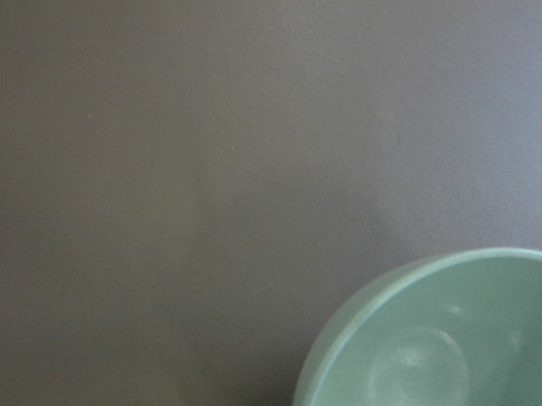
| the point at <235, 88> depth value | 21.5 cm |
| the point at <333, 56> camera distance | 23.2 cm |
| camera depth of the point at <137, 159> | 19.8 cm |
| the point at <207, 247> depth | 20.0 cm |
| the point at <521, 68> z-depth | 26.2 cm |
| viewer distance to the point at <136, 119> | 20.1 cm |
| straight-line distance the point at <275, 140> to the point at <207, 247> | 6.3 cm |
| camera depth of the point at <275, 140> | 21.6 cm |
